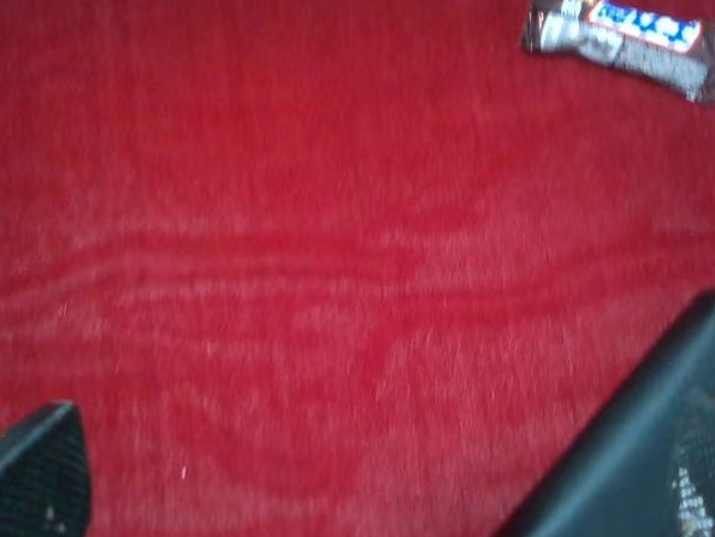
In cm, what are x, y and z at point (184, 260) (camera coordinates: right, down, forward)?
(-9.2, -0.4, 39.2)

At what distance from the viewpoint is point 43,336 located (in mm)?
380

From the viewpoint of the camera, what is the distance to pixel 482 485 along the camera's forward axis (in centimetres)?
36.3

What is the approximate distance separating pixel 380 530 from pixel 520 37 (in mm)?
280

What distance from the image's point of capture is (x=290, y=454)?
366 millimetres

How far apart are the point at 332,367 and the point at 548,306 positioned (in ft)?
0.385

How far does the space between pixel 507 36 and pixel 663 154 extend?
4.34 inches

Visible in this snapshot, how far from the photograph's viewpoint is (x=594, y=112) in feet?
1.356

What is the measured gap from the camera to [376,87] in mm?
419

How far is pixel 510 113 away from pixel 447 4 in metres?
0.080

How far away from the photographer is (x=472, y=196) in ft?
1.317

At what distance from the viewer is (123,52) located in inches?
16.66

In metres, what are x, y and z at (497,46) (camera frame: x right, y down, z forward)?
(0.081, -0.129, 0.425)

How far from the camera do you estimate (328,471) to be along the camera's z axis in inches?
14.33

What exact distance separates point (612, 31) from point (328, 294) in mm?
204

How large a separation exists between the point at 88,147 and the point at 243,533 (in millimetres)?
223

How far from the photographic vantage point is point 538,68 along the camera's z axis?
419 mm

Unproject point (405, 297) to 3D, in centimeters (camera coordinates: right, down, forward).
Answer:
(2.5, 1.6, 38.7)
